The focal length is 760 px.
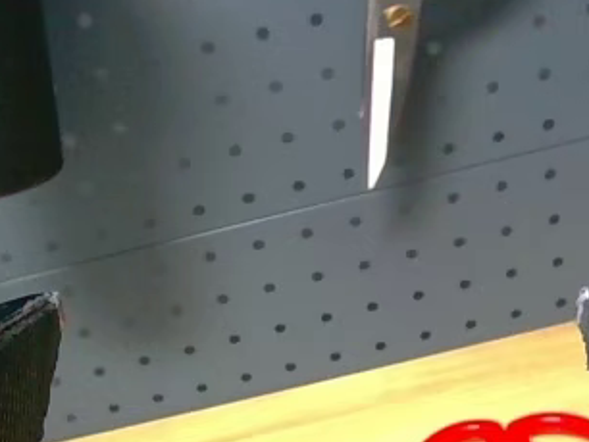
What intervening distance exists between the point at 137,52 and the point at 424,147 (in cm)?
14.0

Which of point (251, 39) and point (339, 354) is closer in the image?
point (251, 39)

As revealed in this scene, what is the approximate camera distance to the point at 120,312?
0.40 metres

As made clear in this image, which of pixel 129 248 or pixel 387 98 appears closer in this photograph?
pixel 387 98

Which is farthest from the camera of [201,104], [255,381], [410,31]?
[255,381]

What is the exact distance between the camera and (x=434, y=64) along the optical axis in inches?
13.62

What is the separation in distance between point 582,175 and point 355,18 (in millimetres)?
135

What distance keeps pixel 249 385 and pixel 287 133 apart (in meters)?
0.14

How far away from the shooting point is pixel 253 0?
13.28 inches

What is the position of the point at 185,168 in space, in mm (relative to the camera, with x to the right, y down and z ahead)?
(-54, -26, 370)

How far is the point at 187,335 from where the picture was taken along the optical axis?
0.41 metres

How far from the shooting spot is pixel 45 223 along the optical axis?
1.223 ft

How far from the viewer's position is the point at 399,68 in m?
0.31

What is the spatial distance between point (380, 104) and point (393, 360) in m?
0.16

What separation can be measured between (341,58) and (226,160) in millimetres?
73

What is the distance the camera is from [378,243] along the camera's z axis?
0.39 meters

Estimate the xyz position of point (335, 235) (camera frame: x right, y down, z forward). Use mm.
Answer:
(20, 8, 385)

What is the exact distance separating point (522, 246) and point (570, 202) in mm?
32

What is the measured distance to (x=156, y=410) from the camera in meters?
0.42

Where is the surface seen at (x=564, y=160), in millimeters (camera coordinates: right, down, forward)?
(128, -29, 371)

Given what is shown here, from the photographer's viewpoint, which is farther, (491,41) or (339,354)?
(339,354)

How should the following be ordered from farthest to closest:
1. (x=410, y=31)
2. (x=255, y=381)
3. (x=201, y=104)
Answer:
1. (x=255, y=381)
2. (x=201, y=104)
3. (x=410, y=31)

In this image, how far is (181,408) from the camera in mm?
417
